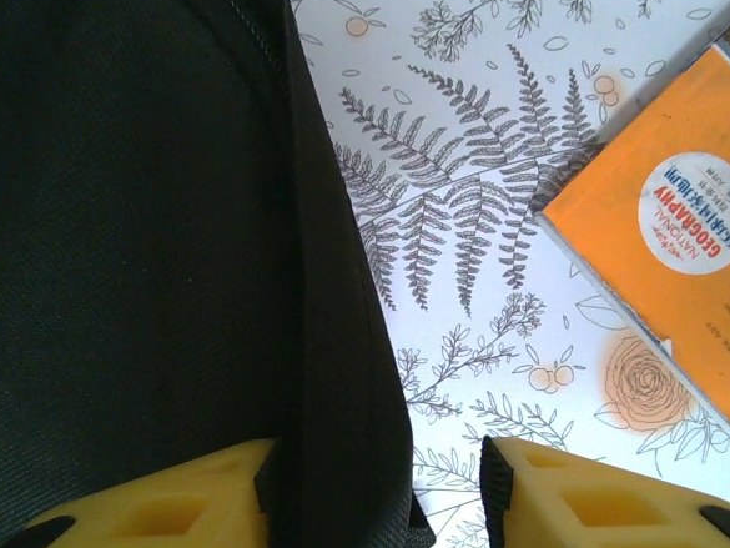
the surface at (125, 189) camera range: 14.7 cm
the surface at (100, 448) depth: 13.5 cm
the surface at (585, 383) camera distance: 19.6 cm
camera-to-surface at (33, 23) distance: 16.1 cm
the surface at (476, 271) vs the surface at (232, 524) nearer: the surface at (232, 524)
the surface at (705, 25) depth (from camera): 20.5 cm
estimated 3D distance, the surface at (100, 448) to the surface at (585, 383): 17.6 cm
